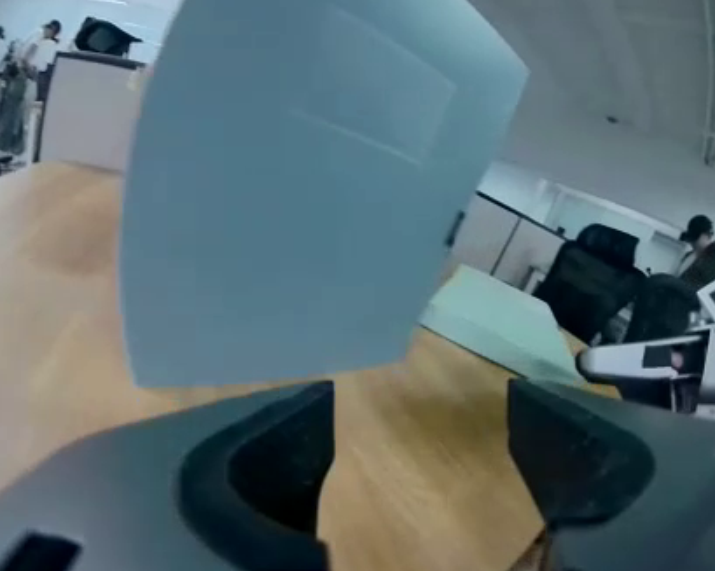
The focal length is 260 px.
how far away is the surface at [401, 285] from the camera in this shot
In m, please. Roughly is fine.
Approximately 0.22 m
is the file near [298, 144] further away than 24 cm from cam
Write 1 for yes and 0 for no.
0
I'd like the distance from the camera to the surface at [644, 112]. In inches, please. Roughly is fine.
Approximately 71 in
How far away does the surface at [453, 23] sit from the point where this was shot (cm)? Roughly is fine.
Approximately 11 cm
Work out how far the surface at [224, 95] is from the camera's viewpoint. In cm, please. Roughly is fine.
Approximately 11 cm
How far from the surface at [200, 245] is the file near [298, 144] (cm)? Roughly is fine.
Approximately 8 cm
